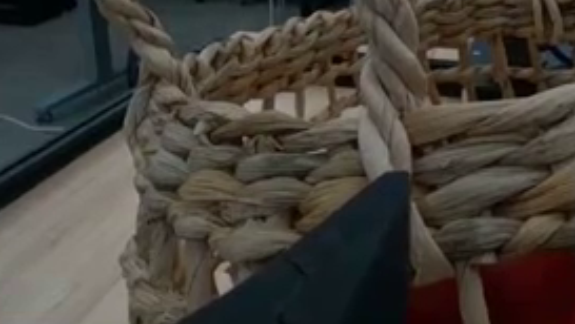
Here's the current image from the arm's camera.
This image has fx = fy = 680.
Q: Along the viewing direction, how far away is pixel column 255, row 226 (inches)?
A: approximately 5.8in
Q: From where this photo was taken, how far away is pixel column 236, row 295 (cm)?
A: approximately 7.0cm
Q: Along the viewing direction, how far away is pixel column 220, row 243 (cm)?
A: approximately 14.9cm
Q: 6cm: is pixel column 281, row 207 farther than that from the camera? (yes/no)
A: yes
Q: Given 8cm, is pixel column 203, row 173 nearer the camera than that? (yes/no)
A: no
